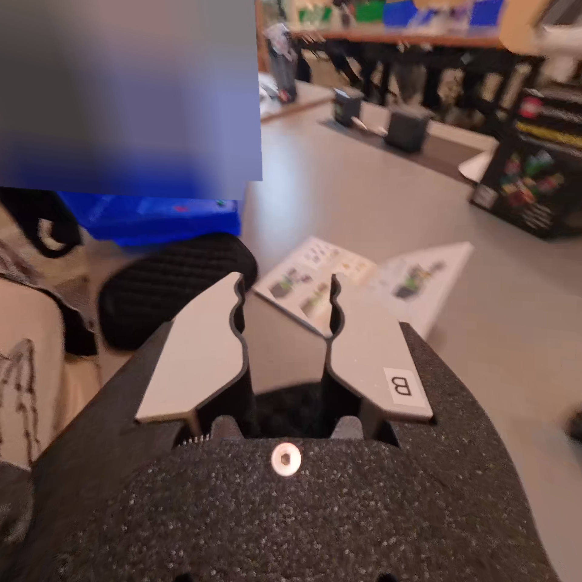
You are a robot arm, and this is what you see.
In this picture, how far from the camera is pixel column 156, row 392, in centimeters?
Around 6.7 cm.
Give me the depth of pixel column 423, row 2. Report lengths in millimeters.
Around 1443 mm.
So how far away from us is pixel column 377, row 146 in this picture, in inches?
Around 20.2 in.
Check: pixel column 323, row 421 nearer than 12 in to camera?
Yes.
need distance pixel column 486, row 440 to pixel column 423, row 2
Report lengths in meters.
Around 2.345 m.
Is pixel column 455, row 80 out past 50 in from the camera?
Yes.
